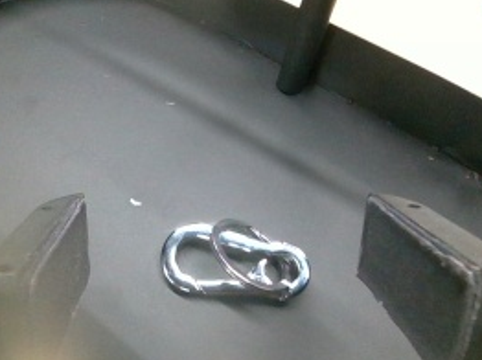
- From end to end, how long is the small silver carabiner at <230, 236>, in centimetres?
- ~5.0 centimetres
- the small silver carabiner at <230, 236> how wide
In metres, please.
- ~0.027 metres
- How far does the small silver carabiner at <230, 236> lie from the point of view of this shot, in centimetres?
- ~14.2 centimetres
